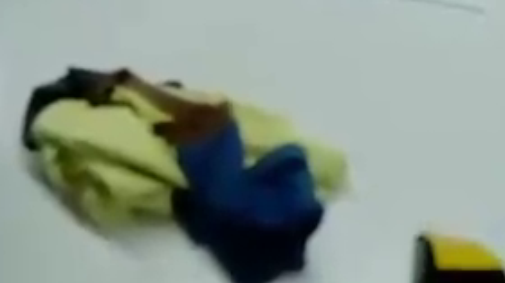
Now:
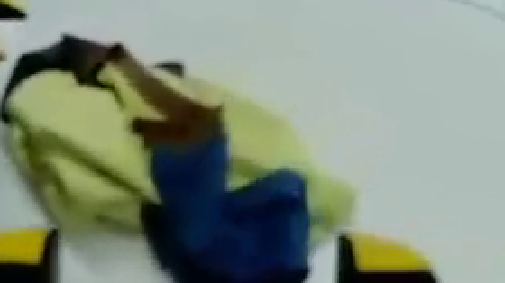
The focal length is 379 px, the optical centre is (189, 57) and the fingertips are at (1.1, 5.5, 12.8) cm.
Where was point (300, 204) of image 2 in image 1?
[303, 168]
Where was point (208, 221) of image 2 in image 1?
[231, 194]
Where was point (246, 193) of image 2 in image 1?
[259, 166]
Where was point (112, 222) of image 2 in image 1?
[147, 212]
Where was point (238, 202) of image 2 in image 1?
[254, 174]
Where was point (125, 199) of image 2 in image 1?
[157, 189]
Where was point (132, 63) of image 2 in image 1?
[140, 83]
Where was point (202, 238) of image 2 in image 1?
[228, 209]
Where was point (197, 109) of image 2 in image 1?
[205, 108]
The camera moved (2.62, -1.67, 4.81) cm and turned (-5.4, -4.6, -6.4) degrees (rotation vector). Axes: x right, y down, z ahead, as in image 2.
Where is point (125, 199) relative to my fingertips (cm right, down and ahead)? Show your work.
In image 1: (157, 189)
Lens distortion: small
With the camera's turn undone = (157, 189) rotated by (5.4, 4.6, 6.4) degrees = (176, 147)
Shift in y = 147 - 199 = -52 px
Pixels from centre = 147 - 57 = 90 px
Depth = (focal length * move down - pixels from centre * move ahead) / shift = (379 * (-1.67) - 90 * 4.81) / (-52) = (-632.93 - 432.9) / (-52) = -1065.83 / (-52) = 20.5 cm
Right of the camera: about -3.7 cm
Down from the camera: about 8.2 cm
From the fingertips = (right, down, depth) - fingertips = (-3.7, 8.2, 20.5) - (1.1, 5.5, 12.8) = (-4.8, 2.7, 7.7) cm
Between the fingers? no
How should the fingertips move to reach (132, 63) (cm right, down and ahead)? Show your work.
In image 1: (140, 83)
Lens distortion: small
With the camera's turn undone = (140, 83) rotated by (5.4, 4.6, 6.4) degrees = (170, 43)
Shift in x = 170 - 132 = 38 px
Pixels from centre = 170 - 189 = -19 px
Depth = (focal length * move right - pixels from centre * move ahead) / shift = (379 * 2.62 - (-19) * 4.81) / 38 = (992.98 - (-91.39)) / 38 = 1084.37 / 38 = 28.5 cm
Right of the camera = (x - centre x) * depth / focal length = (132 - 189) * 28.5 / 379 = -4.3 cm
Down from the camera = (y - centre y) * depth / focal length = (63 - 57) * 28.5 / 379 = 0.5 cm
From the fingertips = (right, down, depth) - fingertips = (-4.3, 0.5, 28.5) - (1.1, 5.5, 12.8) = (-5.4, -5.0, 15.7) cm
Between the fingers? no
